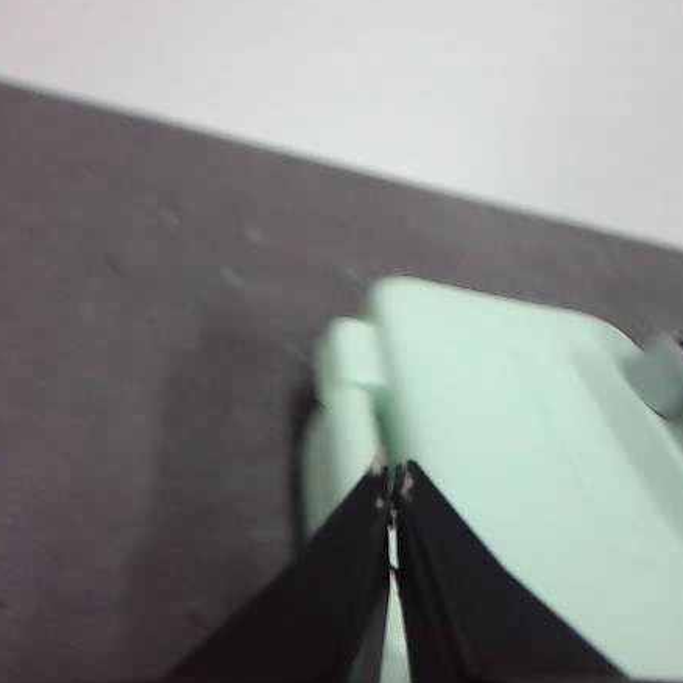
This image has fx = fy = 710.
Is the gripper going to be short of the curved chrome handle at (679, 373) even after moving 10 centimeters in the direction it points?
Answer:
yes
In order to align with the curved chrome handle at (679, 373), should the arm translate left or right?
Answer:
right
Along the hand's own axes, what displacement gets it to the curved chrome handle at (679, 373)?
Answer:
13.3 centimeters right / 7.1 centimeters down / 19.8 centimeters forward
